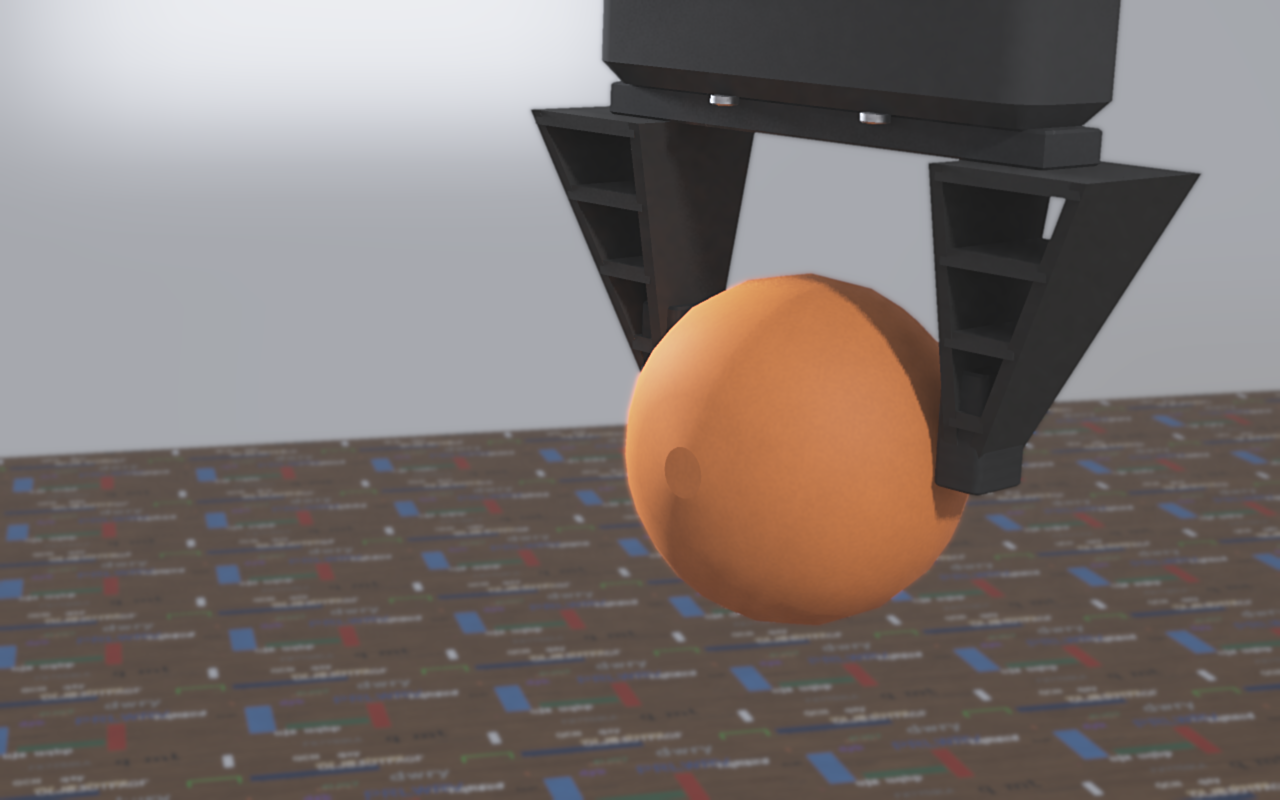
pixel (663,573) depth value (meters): 3.66
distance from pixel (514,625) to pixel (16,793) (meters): 0.90
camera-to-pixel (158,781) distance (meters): 2.75
